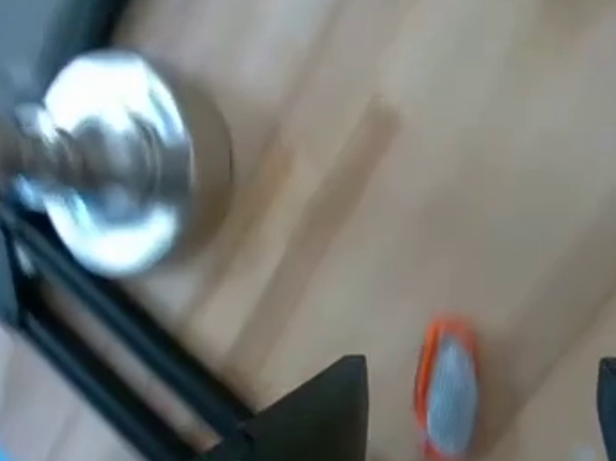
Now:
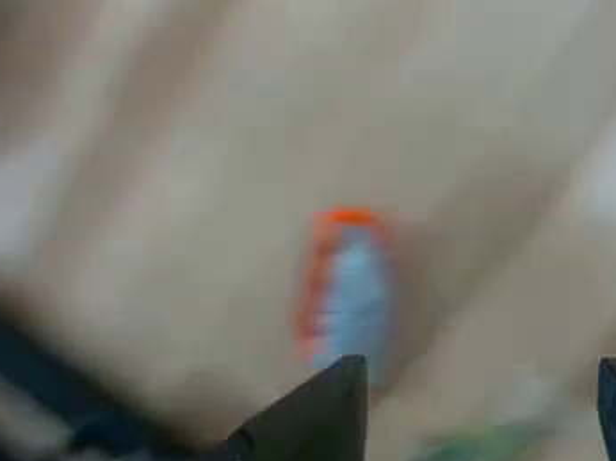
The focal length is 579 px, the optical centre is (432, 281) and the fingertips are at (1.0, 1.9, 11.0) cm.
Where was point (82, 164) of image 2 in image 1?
[275, 284]
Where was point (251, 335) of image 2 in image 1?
[384, 411]
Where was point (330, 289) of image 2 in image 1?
[435, 378]
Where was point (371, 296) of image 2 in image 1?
[463, 384]
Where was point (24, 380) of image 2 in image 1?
[224, 431]
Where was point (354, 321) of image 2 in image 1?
[452, 402]
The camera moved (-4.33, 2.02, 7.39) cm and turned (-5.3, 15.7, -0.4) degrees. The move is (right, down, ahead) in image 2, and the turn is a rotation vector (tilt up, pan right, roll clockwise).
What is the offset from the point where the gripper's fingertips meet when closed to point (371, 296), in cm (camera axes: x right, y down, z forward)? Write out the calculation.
In image 1: (463, 384)
Lens distortion: small
Corrected for the turn = (463, 384) rotated by (5.3, -15.7, 0.4) degrees = (302, 331)
Parallax in x = 302 - 371 = -69 px
Pixels from centre = 302 - 432 = -130 px
Depth = (focal length * move right - pixels from centre * move ahead) / parallax = (579 * (-4.33) - (-130) * 7.39) / (-69) = (-2507.07 - (-960.7)) / (-69) = -1546.37 / (-69) = 22.4 cm
Right of the camera = (x - centre x) * depth / focal length = (371 - 432) * 22.4 / 579 = -2.4 cm
Down from the camera = (y - centre y) * depth / focal length = (296 - 281) * 22.4 / 579 = 0.6 cm
From the fingertips = (right, down, depth) - fingertips = (-2.4, 0.6, 22.4) - (1.0, 1.9, 11.0) = (-3.4, -1.3, 11.4) cm
Between the fingers? no
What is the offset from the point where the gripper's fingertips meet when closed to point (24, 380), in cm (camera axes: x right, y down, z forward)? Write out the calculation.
In image 1: (224, 431)
Lens distortion: small, but the point shifts too little to triangulate reliably
Depth by eye ~ 24.1 cm
Right of the camera ~ -17.2 cm
Down from the camera ~ 4.2 cm
From the fingertips = (right, down, depth) - fingertips = (-17.2, 4.2, 24.1) - (1.0, 1.9, 11.0) = (-18.2, 2.3, 13.1) cm
Between the fingers? no
